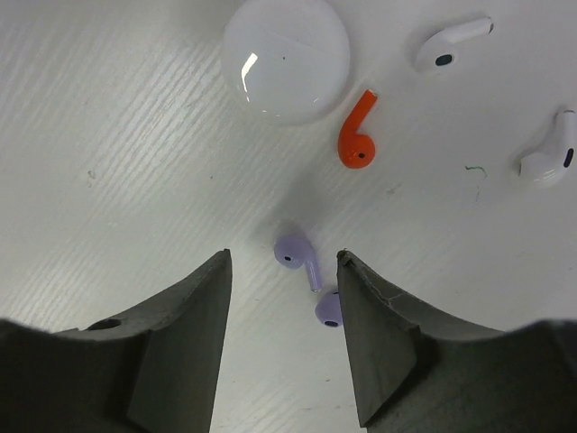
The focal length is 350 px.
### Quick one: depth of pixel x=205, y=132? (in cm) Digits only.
15.4

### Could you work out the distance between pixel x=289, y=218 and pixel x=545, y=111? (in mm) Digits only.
119

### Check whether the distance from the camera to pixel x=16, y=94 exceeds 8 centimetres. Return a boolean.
True

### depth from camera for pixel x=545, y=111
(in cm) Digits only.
14.8

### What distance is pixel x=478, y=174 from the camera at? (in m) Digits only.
0.158

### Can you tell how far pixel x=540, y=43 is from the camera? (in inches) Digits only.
5.5

